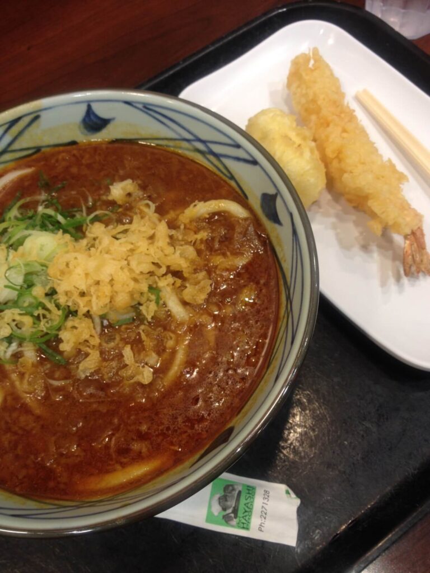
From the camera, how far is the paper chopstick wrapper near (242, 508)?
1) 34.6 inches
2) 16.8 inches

2)

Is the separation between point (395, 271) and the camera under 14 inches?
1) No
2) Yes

1)

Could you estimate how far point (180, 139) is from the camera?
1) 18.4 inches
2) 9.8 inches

1)

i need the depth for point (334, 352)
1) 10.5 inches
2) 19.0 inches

2)

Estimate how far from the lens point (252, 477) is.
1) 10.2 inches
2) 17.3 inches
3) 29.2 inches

2)

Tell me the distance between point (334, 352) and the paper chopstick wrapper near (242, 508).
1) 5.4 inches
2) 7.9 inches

1)

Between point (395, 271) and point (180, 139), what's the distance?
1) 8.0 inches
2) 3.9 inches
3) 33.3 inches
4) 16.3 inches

1)

